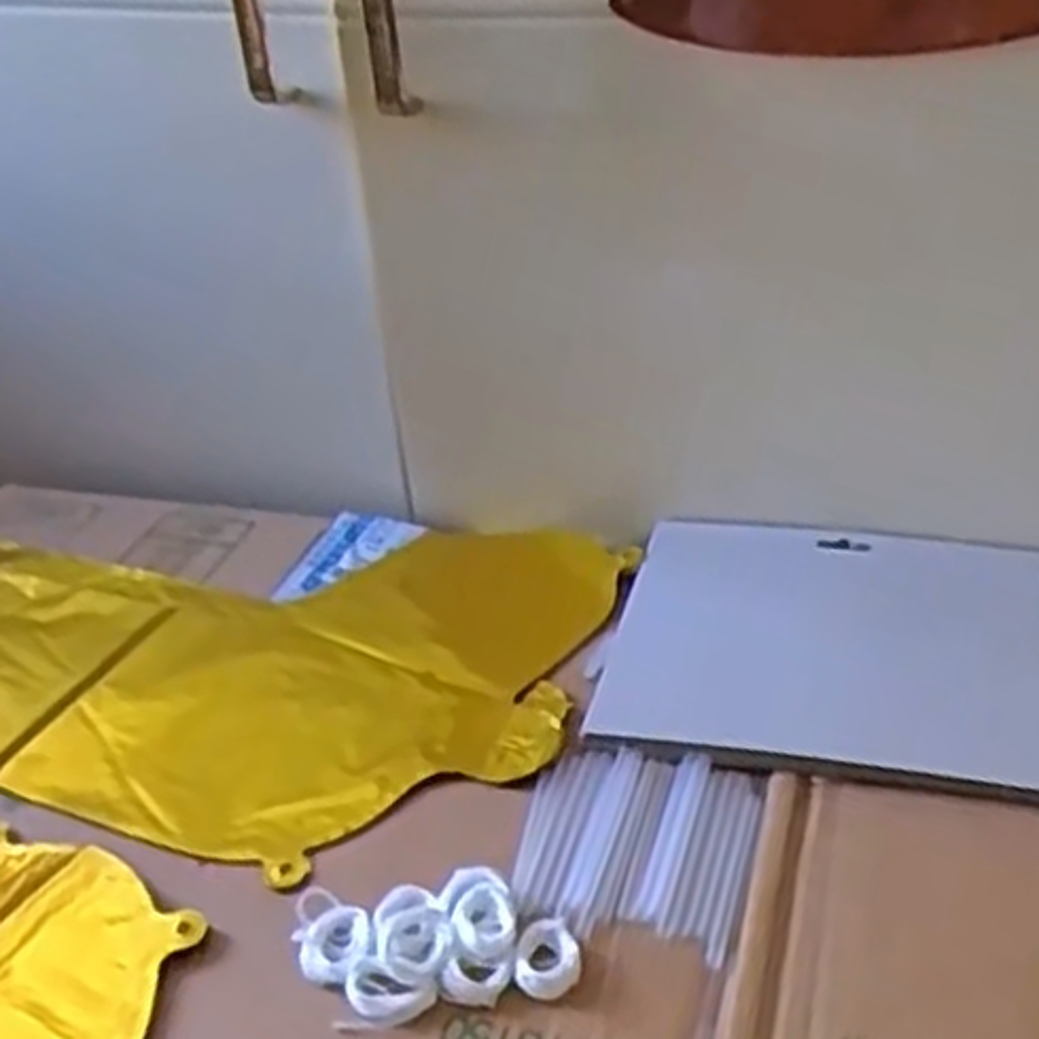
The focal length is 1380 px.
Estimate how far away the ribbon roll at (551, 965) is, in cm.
47.7
